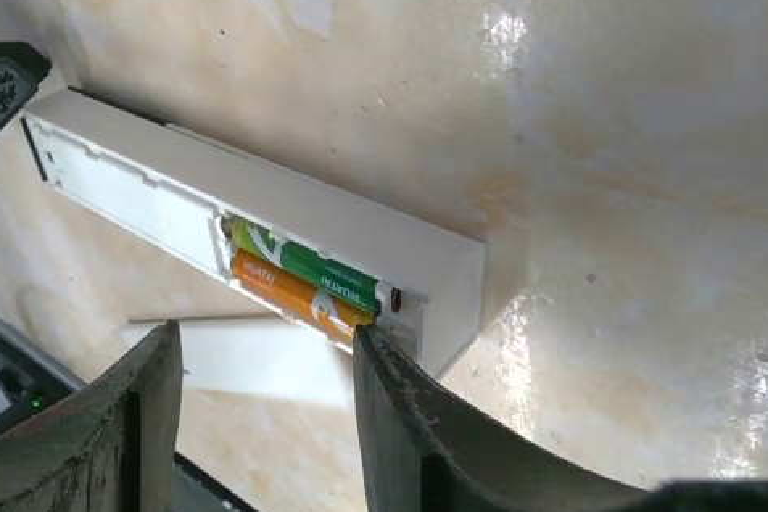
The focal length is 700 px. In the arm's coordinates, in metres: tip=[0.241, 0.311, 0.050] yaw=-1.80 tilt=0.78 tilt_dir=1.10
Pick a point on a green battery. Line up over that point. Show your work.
Green battery: at (350, 284)
Where the gripper would land: (318, 297)
Error right in the image ≈ 0.007 m
Error up in the image ≈ 0.009 m
Image right, in the arm's axes = (cos(yaw), sin(yaw)) = (cos(-1.80), sin(-1.80)) = (-0.227, -0.974)
Image up, in the arm's axes = (-sin(yaw), cos(yaw)) = (0.974, -0.227)
Move = error right × image right + error up × image up = 0.007 × (-0.227, -0.974) + 0.009 × (0.974, -0.227) = (0.007, -0.009) m
New position = tip + move = (0.241, 0.311) + (0.007, -0.009) = (0.248, 0.302) m
Distance to move = √(0.007² + (-0.009)²) = 0.011 m
Already lined up (within 0.02 m)? 0.011 < 0.02, so yes
